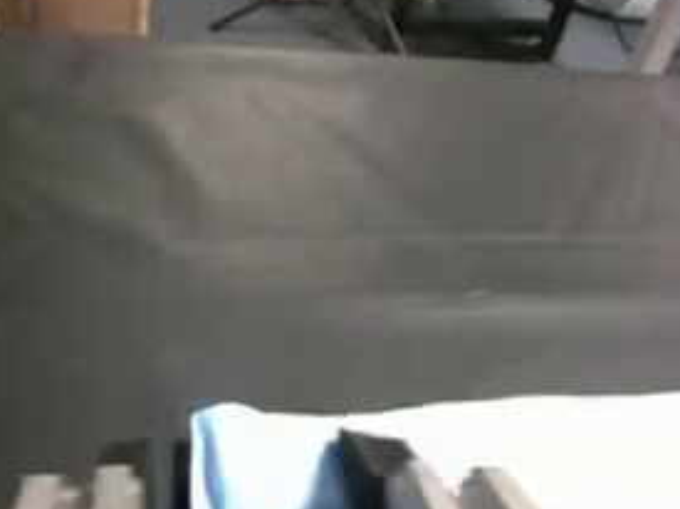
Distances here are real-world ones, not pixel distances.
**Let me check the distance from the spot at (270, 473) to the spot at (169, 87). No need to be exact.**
8 in

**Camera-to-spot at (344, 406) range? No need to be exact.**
10 in

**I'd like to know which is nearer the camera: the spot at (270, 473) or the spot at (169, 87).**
the spot at (270, 473)

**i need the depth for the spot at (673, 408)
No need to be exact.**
11 in

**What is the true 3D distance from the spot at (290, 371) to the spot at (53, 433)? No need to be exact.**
3 in

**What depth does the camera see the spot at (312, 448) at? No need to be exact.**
10 in

